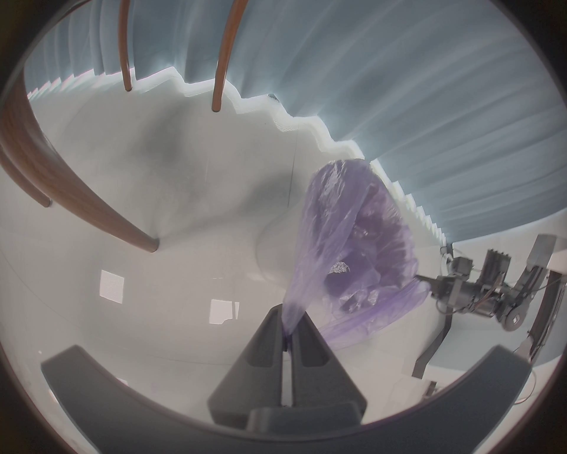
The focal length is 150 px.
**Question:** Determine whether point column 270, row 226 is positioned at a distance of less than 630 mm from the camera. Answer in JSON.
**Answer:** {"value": true}

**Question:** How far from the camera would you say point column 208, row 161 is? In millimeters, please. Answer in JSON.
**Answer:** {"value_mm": 346}

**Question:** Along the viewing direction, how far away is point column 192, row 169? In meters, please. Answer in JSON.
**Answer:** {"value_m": 0.325}

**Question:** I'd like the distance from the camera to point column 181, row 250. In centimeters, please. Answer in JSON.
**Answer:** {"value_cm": 28.2}

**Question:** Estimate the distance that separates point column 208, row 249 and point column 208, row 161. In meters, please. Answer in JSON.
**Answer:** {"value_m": 0.221}

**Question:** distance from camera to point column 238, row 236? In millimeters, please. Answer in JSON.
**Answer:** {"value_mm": 344}

